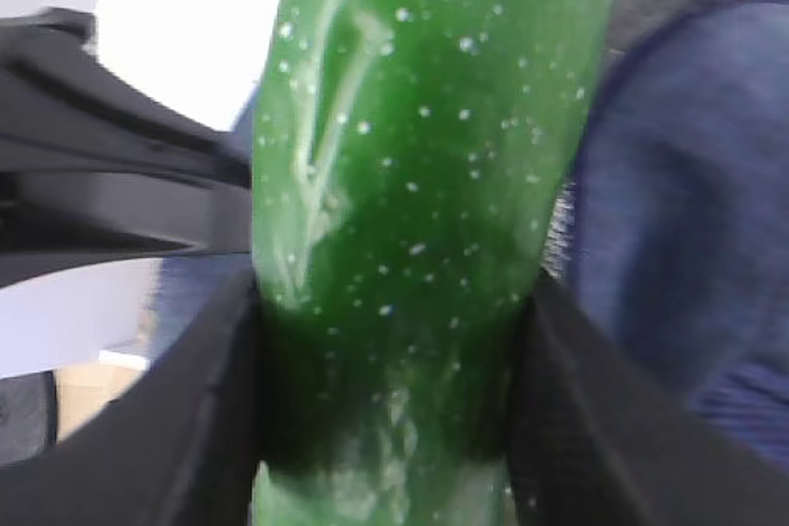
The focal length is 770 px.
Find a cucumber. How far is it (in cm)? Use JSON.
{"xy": [428, 82], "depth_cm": 8.5}
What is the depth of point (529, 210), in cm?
9.5
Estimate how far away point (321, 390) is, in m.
0.10
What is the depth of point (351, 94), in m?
0.09
